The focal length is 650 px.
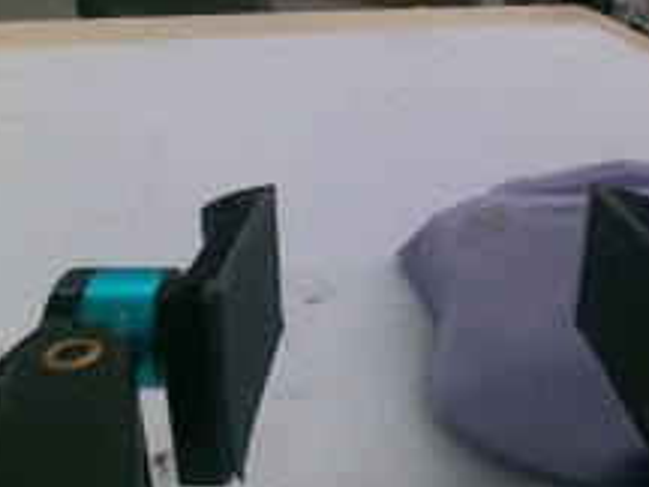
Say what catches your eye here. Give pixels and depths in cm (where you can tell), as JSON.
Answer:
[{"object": "crumpled lilac cloth", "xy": [518, 308]}, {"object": "white table", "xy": [37, 142], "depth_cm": 27.1}]

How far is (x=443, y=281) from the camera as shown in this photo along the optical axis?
0.717 ft

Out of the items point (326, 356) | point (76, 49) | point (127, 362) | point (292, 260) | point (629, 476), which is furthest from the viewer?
point (76, 49)

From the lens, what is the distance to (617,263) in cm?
9.4

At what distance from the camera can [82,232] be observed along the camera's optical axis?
23.4 centimetres

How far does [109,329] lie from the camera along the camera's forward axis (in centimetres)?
8.3

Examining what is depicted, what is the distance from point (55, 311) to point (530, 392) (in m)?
0.135

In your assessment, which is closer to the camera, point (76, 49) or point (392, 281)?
point (392, 281)

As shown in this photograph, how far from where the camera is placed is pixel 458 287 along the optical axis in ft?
0.684

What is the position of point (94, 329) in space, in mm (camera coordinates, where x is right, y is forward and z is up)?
(-26, 75, -10)

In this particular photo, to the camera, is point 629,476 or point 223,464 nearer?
point 223,464

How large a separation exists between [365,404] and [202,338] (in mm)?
126

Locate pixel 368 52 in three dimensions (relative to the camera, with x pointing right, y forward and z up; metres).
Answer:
(0.028, 0.409, 0.120)

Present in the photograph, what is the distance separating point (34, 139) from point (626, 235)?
246 mm

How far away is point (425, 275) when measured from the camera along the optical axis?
232mm

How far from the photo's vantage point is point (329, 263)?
243 millimetres

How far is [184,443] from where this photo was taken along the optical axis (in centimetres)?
8.2

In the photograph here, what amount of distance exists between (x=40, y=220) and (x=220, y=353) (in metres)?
0.179
